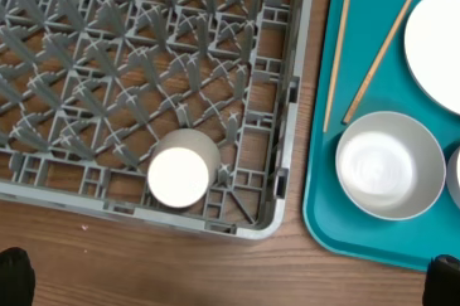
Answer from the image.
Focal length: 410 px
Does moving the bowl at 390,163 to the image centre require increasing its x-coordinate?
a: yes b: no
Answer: b
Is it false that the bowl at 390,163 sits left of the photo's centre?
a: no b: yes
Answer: b
